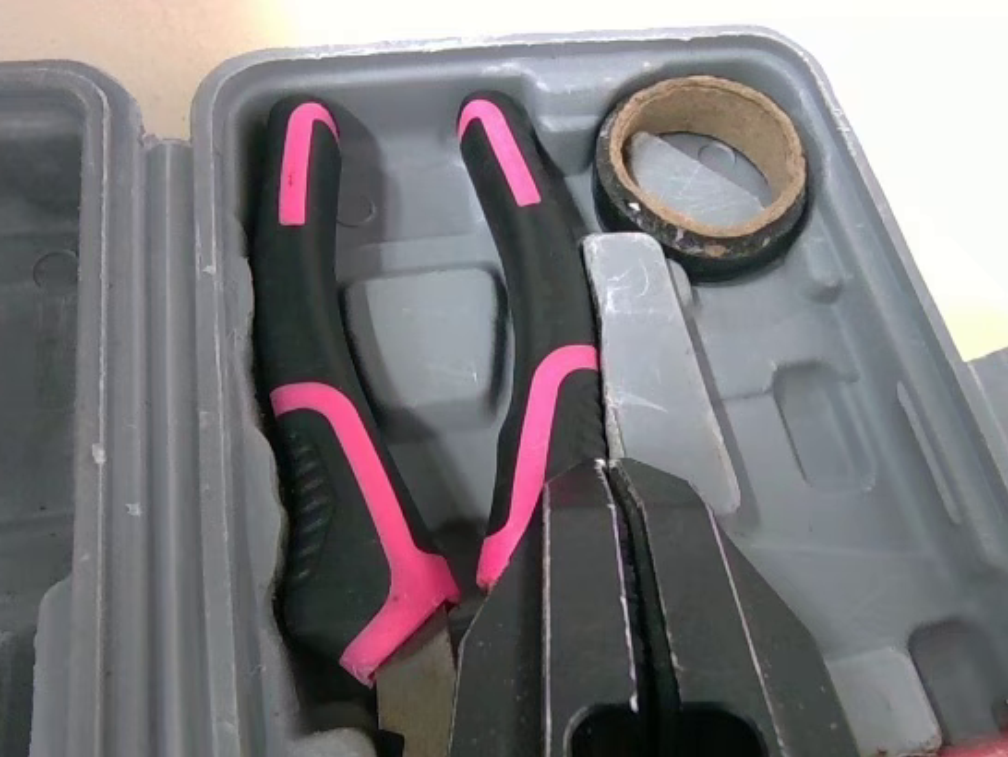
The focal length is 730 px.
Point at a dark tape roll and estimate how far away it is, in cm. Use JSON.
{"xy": [717, 109], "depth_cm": 13.3}
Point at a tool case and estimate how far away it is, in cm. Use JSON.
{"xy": [931, 508], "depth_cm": 10.9}
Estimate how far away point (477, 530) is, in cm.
10.9
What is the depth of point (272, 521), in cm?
9.4
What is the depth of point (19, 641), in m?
0.093
